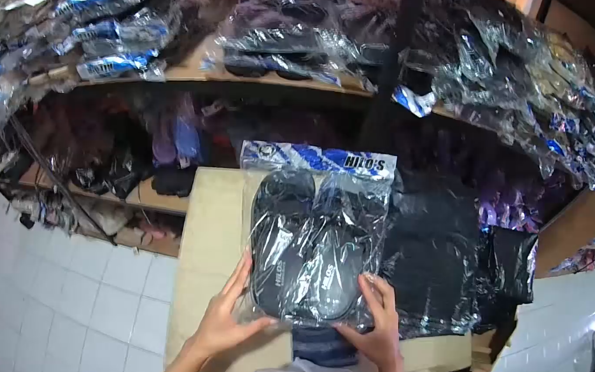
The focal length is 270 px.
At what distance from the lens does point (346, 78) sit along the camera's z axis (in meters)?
0.511

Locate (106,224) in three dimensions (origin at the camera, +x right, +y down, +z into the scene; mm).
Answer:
(-1054, 211, 1211)

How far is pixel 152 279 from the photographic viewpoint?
4.124ft

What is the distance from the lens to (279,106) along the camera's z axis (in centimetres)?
94.8

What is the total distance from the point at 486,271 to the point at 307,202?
0.825 m

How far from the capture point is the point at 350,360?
427 millimetres

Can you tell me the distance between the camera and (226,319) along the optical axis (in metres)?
0.304

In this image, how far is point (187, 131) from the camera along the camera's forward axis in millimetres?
883

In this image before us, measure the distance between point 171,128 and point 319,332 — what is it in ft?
2.713

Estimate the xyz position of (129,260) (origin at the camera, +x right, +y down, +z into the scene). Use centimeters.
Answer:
(-95.5, 42.7, 128.7)

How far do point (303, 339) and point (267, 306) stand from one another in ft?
0.611

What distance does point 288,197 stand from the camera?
0.388 metres

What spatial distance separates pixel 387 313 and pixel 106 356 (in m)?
1.471

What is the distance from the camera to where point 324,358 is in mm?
430

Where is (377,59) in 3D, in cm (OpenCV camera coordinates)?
(14.7, -22.6, 43.0)

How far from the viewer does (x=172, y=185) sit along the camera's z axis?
2.964 feet
